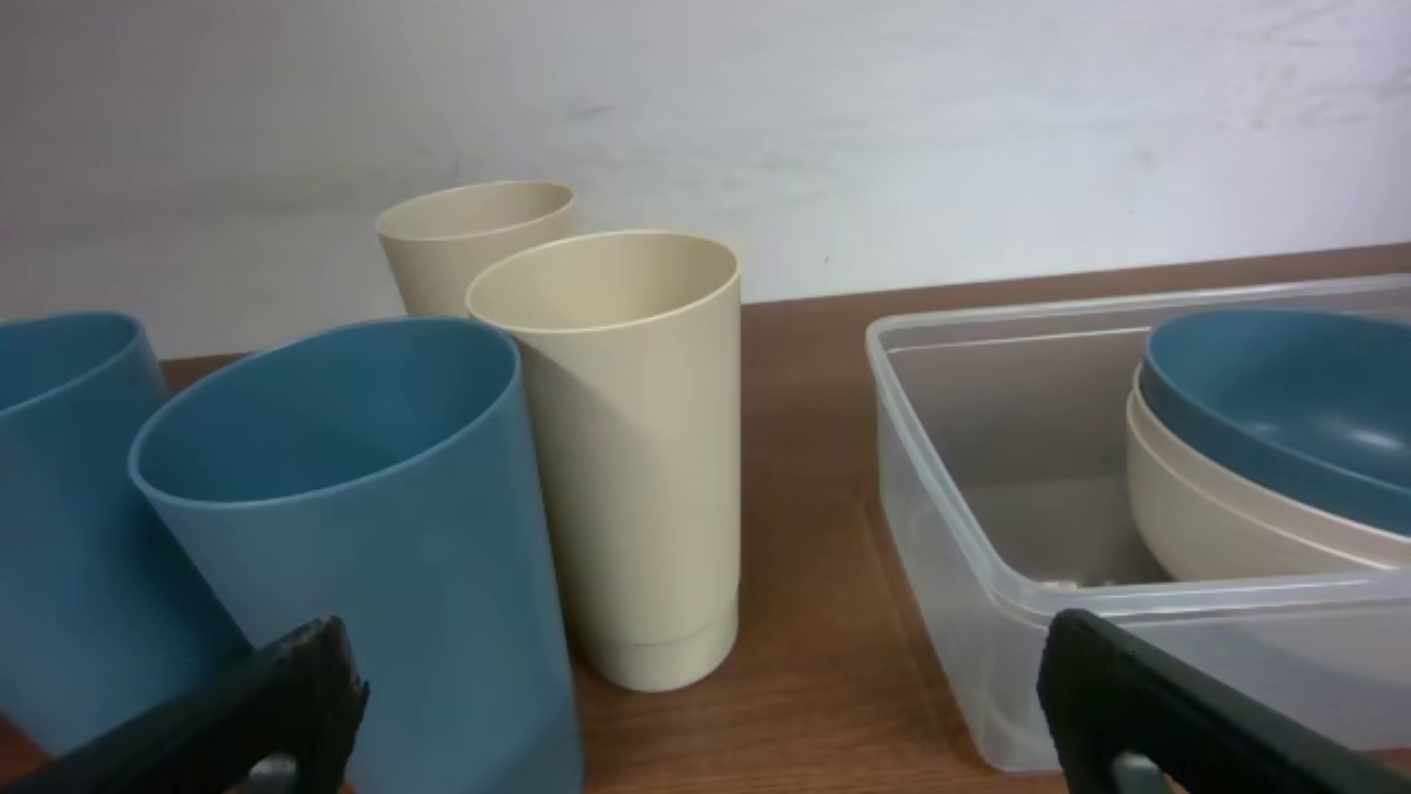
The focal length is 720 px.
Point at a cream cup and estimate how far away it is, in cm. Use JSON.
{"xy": [629, 442], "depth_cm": 22.8}
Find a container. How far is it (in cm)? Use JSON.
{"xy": [938, 462], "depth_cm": 25.7}
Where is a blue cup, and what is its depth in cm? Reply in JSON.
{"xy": [362, 550], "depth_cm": 16.5}
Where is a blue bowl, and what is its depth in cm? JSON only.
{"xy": [1293, 387], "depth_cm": 34.7}
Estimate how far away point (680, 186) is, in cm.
59.7
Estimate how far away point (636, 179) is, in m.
0.593
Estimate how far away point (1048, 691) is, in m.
0.095
